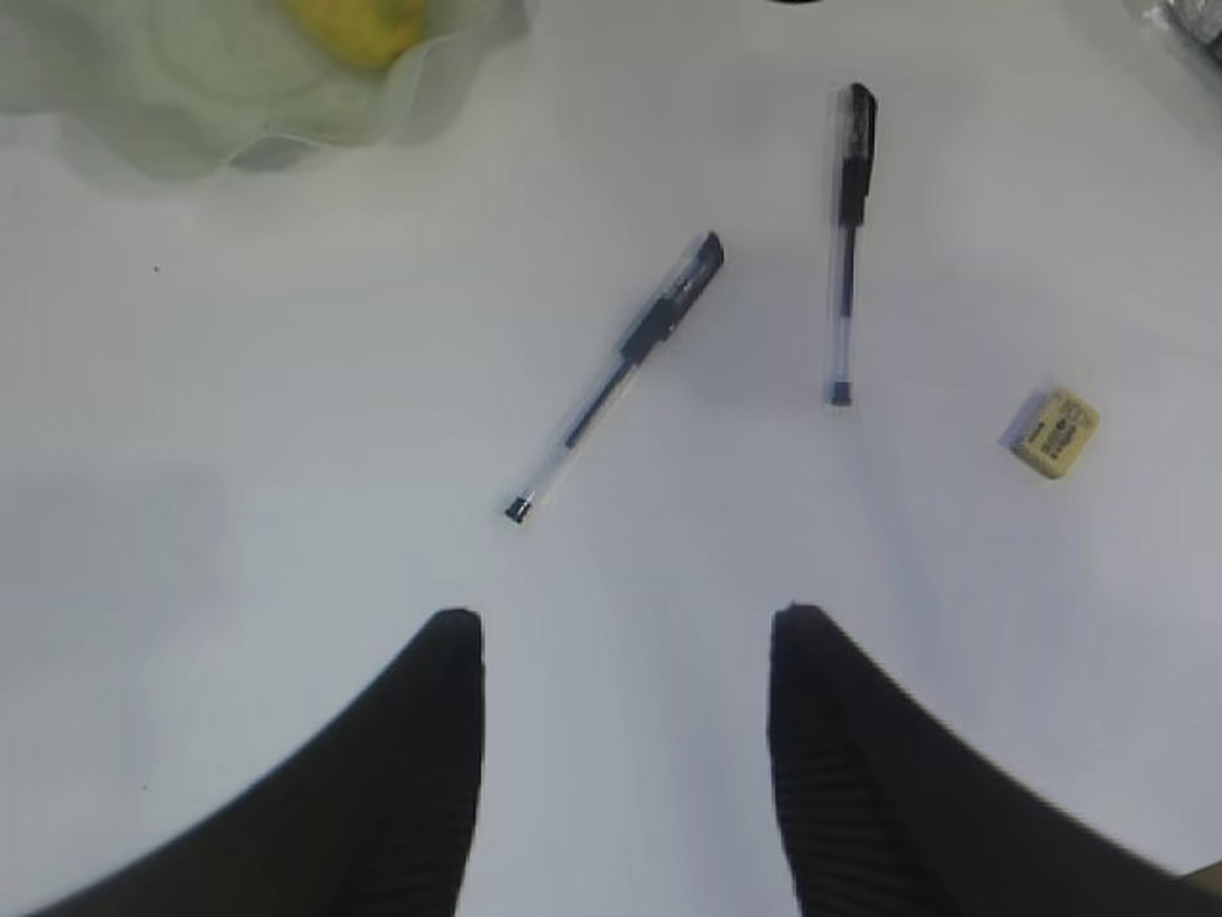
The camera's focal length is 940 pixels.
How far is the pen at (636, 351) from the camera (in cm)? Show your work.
Real size ~ 15.1 cm
Edges: (513, 521), (719, 238)
Size in pixels = sqrt((719 - 513)**2 + (521 - 238)**2) = 350 px
Depth = focal length * real size / size in pixels = 940 * 15.1 / 350 = 40.6 cm
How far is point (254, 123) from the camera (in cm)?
40.7
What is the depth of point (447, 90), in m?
0.42
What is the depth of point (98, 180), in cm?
39.6
